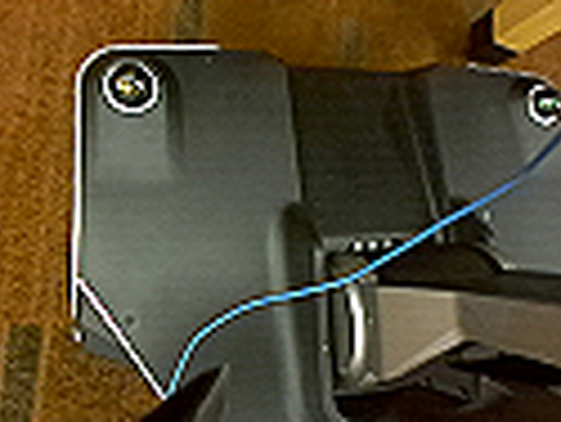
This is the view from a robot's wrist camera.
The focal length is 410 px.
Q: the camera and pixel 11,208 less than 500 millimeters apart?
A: No
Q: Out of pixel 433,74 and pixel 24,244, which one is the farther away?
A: Pixel 24,244
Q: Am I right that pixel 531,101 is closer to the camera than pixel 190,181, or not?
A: No
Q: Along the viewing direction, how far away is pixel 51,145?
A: Approximately 656 millimeters
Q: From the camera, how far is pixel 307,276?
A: Approximately 404 millimeters
